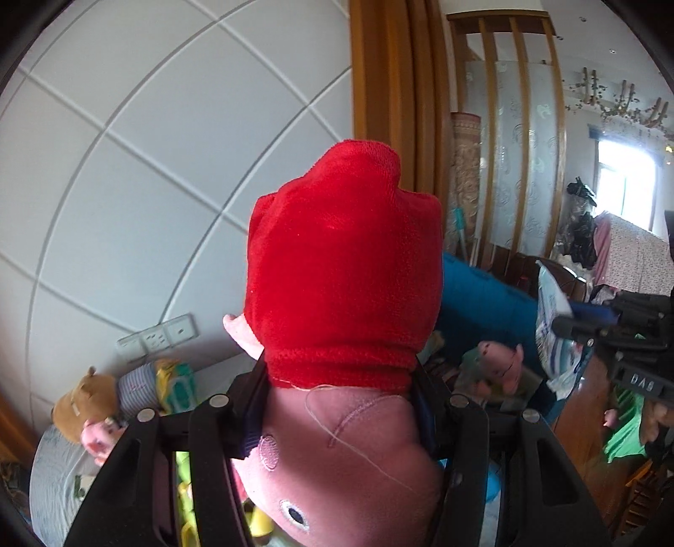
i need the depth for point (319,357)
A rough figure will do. ~9 cm
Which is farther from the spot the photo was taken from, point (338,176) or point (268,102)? point (268,102)
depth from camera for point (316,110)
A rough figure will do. ~71 cm
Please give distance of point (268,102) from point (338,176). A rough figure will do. ~75 cm
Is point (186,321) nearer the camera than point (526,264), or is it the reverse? point (186,321)
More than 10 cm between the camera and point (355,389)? no
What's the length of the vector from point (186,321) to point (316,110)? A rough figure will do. ~79 cm
